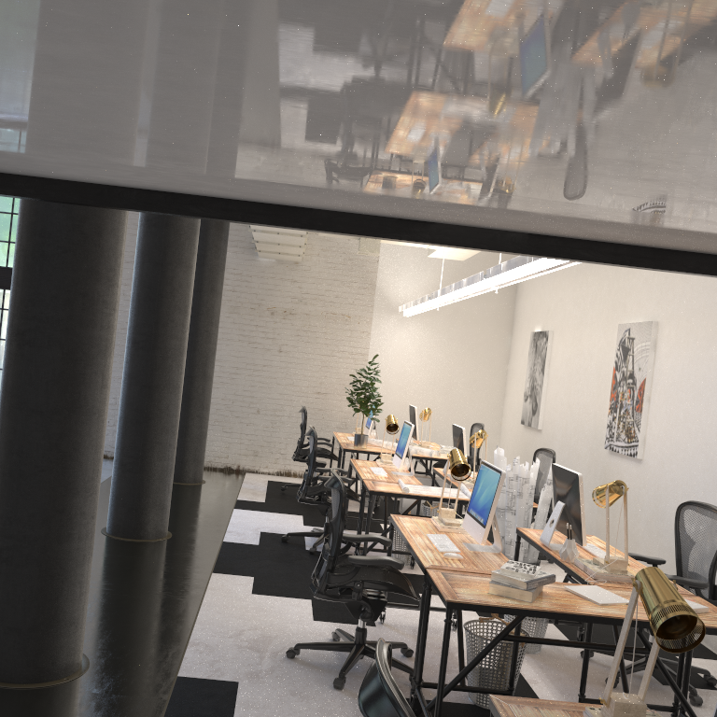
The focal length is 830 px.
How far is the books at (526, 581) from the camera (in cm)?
384.3
